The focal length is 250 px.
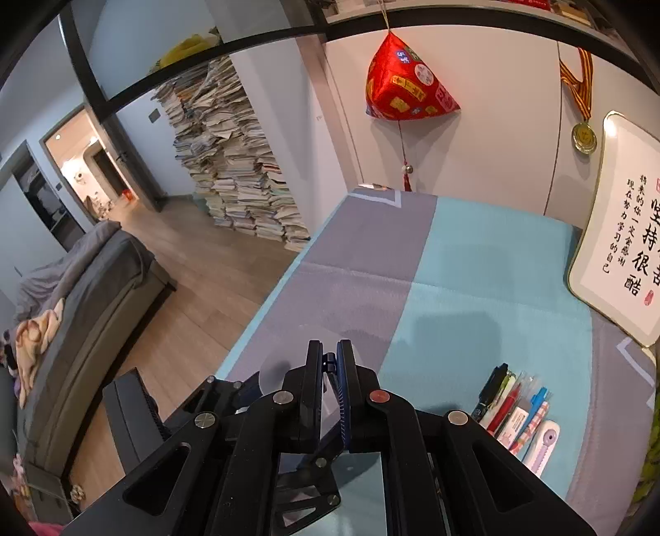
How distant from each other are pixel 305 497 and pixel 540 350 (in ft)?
0.852

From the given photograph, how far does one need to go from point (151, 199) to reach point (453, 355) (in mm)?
3544

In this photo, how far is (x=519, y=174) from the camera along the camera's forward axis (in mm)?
413

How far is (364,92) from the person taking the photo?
46.9 cm

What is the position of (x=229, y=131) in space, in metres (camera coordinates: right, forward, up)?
(-0.394, 0.831, 0.597)

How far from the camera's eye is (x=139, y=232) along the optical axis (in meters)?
2.365

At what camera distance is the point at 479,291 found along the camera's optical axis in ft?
0.861

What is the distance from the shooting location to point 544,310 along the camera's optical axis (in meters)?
0.215

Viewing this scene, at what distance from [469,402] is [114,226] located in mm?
1958

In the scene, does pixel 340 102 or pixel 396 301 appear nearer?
pixel 396 301

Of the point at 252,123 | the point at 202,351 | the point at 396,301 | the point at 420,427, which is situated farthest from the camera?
the point at 202,351

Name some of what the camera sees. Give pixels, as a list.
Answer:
- framed calligraphy board [623, 247]

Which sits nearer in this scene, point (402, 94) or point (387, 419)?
point (387, 419)

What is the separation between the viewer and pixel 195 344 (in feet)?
3.394

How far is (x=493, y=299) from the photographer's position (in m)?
0.249

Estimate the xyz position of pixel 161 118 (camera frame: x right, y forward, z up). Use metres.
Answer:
(-1.362, 1.420, 1.336)

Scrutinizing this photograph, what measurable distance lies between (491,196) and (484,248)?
1.058 feet

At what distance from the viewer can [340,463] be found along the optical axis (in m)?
0.194
